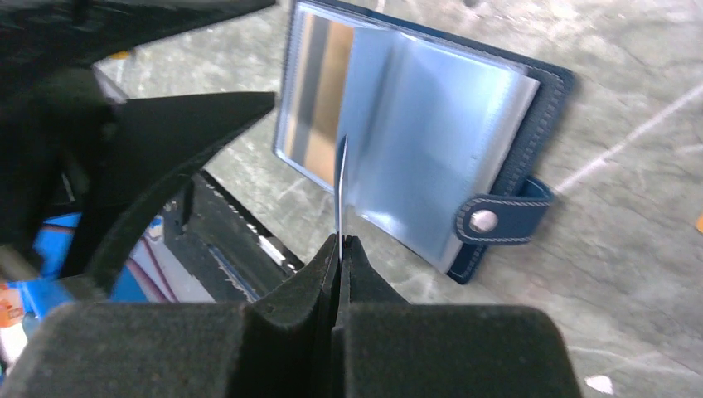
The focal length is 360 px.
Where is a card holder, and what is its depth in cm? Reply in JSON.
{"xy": [504, 199], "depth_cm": 13.5}
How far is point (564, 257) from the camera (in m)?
0.151
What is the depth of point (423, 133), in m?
0.166
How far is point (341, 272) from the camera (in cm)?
10.1
